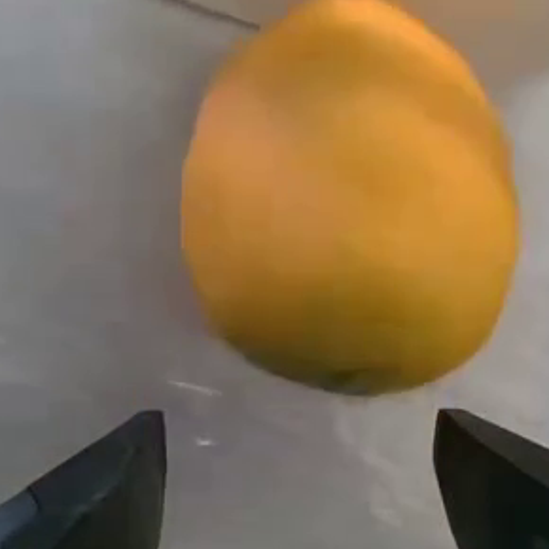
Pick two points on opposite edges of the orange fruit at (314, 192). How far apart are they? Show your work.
Actual span: about 5.7 cm
Edges: (182, 192), (515, 192)
Apparent span = 515 - 182 = 333 px
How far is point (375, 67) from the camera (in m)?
0.096
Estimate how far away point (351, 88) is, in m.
0.095
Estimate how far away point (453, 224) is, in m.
0.096
